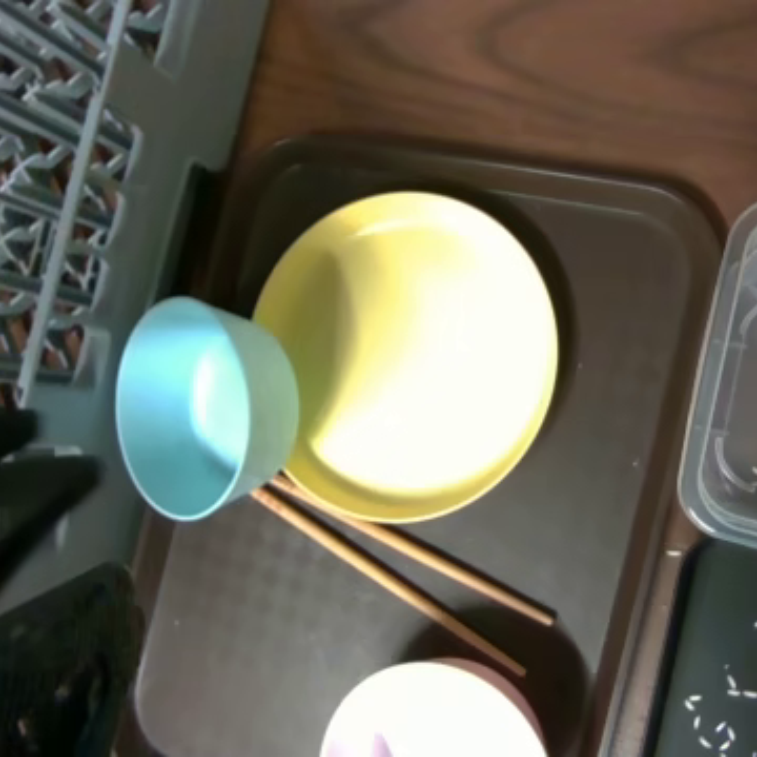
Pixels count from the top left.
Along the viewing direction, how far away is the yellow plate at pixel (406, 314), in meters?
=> About 0.401 metres.
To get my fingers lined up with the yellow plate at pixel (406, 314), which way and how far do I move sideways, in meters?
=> 0.039 metres to the left.
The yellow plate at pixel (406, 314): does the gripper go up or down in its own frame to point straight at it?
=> Down.
